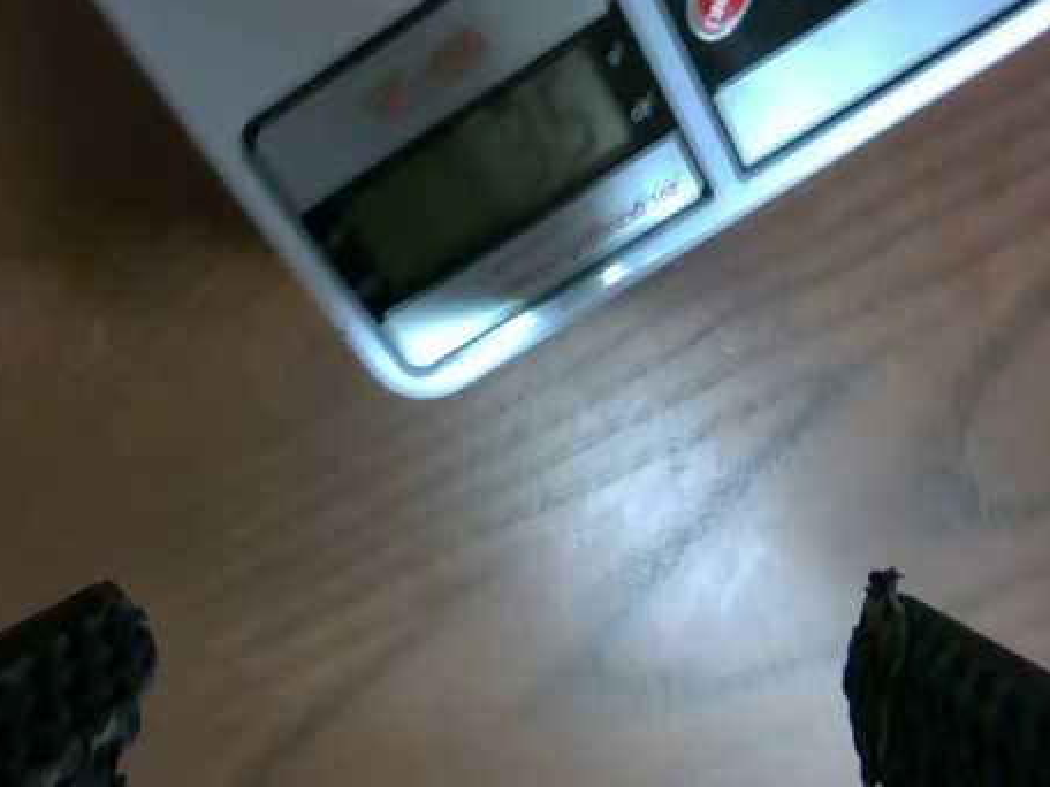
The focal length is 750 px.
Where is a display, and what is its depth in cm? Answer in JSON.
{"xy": [489, 178], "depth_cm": 13.4}
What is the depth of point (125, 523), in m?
0.170
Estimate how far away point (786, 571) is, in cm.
18.2
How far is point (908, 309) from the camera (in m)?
0.164
